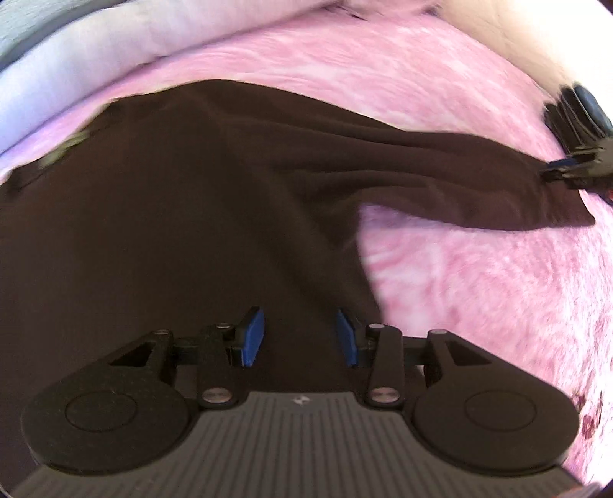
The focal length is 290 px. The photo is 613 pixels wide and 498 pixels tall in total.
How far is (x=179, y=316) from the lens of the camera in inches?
6.48

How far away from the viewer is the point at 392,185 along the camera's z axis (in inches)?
8.99

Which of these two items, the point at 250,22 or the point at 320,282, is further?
the point at 250,22

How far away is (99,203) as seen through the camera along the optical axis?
191 millimetres

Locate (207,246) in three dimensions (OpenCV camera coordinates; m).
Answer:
(-0.066, -0.003, 0.185)

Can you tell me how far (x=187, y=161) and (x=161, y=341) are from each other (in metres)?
0.175

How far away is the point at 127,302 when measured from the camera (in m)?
0.163

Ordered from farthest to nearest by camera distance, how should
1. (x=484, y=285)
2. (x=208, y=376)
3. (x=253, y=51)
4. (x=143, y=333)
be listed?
(x=253, y=51), (x=484, y=285), (x=143, y=333), (x=208, y=376)

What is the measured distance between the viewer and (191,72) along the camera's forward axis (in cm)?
28.9

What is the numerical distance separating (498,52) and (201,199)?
2.923ft

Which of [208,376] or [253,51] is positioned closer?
[208,376]

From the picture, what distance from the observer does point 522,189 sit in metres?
0.261

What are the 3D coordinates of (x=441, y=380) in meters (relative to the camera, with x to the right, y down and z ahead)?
(0.036, 0.034, 0.063)

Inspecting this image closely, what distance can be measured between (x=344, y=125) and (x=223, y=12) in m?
0.272

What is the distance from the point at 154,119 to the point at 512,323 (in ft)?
1.273

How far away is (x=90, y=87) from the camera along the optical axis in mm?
249

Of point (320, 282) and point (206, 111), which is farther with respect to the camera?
point (206, 111)

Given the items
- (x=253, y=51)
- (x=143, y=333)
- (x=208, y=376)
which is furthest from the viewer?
(x=253, y=51)

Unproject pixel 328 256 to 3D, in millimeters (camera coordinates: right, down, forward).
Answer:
(16, 3, 191)

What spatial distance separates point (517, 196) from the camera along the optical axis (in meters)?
0.255

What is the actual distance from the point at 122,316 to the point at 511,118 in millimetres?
574

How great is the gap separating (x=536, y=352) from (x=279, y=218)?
0.256 meters

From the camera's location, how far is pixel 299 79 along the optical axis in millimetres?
302
